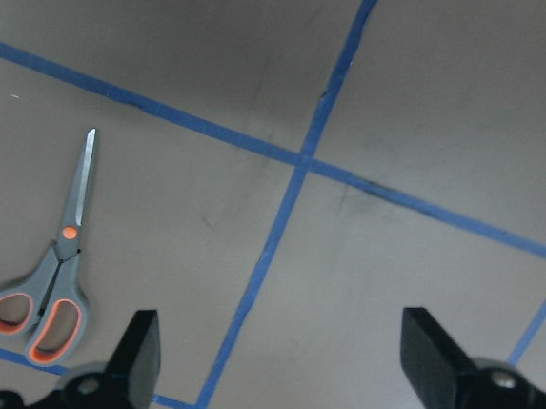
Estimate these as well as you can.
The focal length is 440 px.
> Along the approach vector, what's the offset from the TCP to the scissors? Answer in meters.
Estimated 0.186 metres.
> Horizontal alignment with the handle at (57, 336) requires moving which way, left or right?
My answer: left.
> What's the left-right separation from the fingertips to the scissors? Answer in meters.
Roughly 0.167 metres to the left for the scissors.
> Looking down the gripper's axis, how far ahead of the tips is the handle at (57, 336)? Answer in meters.
0.194 metres from the fingertips.
